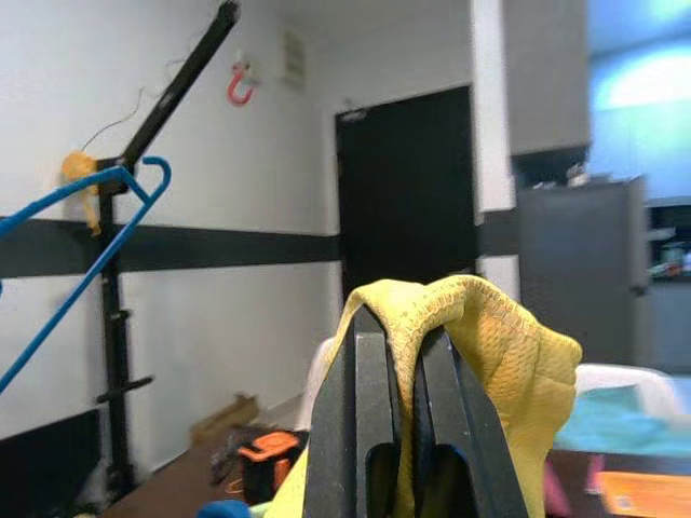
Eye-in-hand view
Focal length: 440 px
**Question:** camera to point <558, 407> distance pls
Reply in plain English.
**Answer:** It's roughly 4.5 in from the lens.

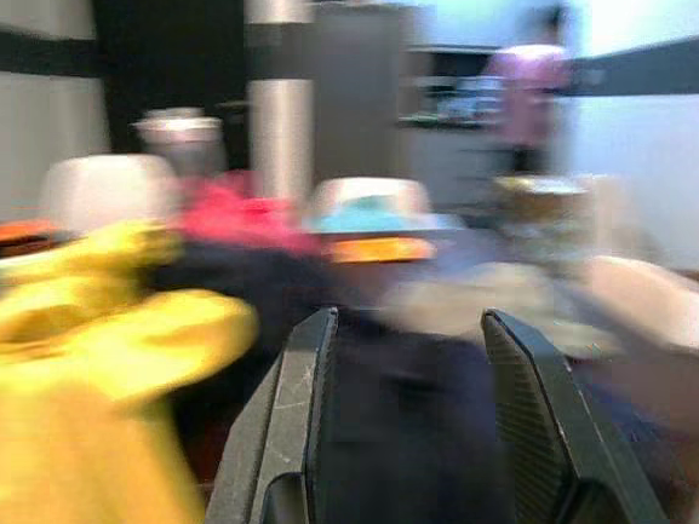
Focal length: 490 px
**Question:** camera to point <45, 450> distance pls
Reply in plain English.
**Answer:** It's roughly 11.3 in from the lens.

